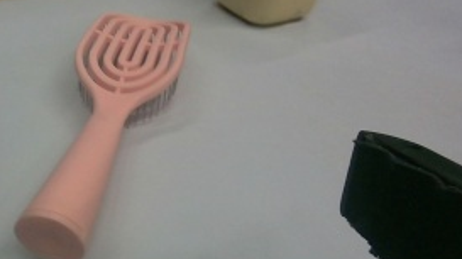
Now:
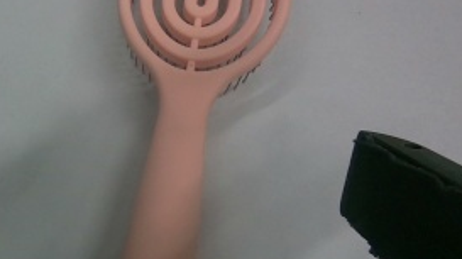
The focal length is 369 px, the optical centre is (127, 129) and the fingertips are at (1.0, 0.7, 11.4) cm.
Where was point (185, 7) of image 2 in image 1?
[118, 61]
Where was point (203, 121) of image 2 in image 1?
[122, 119]
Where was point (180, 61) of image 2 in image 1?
[111, 88]
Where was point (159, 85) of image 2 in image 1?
[95, 101]
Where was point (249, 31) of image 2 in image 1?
[156, 74]
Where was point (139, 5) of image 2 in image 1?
[88, 60]
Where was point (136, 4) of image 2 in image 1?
[87, 59]
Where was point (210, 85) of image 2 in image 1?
[129, 100]
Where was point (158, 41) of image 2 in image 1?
[98, 77]
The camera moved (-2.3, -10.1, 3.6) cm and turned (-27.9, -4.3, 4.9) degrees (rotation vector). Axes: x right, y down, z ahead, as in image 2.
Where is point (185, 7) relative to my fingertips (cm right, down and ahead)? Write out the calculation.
Match in image 1: (118, 61)
Lens distortion: small
Without the rotation = (118, 61) rotated by (27.9, 4.3, -4.9) degrees = (131, -163)
Disparity in y = -163 - 7 = -170 px
Pixels from centre = -163 - 129 = -292 px
Depth = (focal length * move down - pixels from centre * move ahead) / disparity = (369 * (-10.1) - (-292) * 3.6) / (-170) = (-3726.9 - (-1051.2)) / (-170) = -2675.7 / (-170) = 15.7 cm
Right of the camera = (x - centre x) * depth / focal length = (185 - 127) * 15.7 / 369 = 2.5 cm
Down from the camera = (y - centre y) * depth / focal length = (7 - 129) * 15.7 / 369 = -5.2 cm
Offset = (right, down, depth) - fingertips = (2.5, -5.2, 15.7) - (1.0, 0.7, 11.4) = (1.5, -5.9, 4.3) cm
Between the fingers? no
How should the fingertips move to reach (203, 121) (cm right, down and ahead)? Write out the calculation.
Match in image 1: (122, 119)
Lens distortion: small
Without the rotation = (122, 119) rotated by (27.9, 4.3, -4.9) degrees = (142, -80)
Disparity in y = -80 - 121 = -201 px
Pixels from centre = -80 - 129 = -209 px
Depth = (focal length * move down - pixels from centre * move ahead) / disparity = (369 * (-10.1) - (-209) * 3.6) / (-201) = (-3726.9 - (-752.4)) / (-201) = -2974.5 / (-201) = 14.8 cm
Right of the camera = (x - centre x) * depth / focal length = (203 - 127) * 14.8 / 369 = 3.0 cm
Down from the camera = (y - centre y) * depth / focal length = (121 - 129) * 14.8 / 369 = -0.3 cm
Offset = (right, down, depth) - fingertips = (3.0, -0.3, 14.8) - (1.0, 0.7, 11.4) = (2.0, -1.0, 3.4) cm
Between the fingers? no
